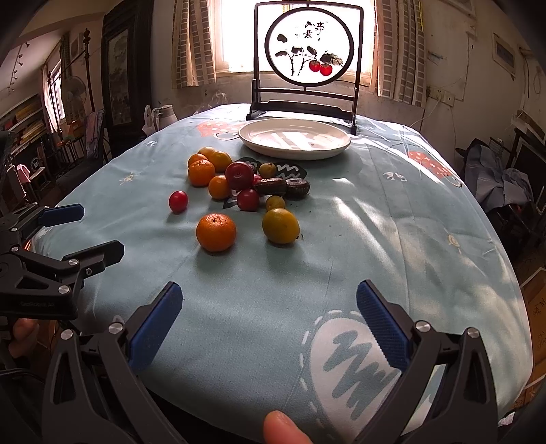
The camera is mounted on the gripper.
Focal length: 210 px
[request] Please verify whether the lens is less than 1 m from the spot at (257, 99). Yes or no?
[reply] Yes.
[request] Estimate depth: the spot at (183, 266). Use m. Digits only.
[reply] 0.206
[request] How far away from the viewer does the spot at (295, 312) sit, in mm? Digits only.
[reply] 165
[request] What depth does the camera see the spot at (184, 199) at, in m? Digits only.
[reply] 0.275
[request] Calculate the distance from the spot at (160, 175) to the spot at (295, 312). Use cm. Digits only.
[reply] 35.3
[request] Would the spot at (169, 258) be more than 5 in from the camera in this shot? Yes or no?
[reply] Yes.
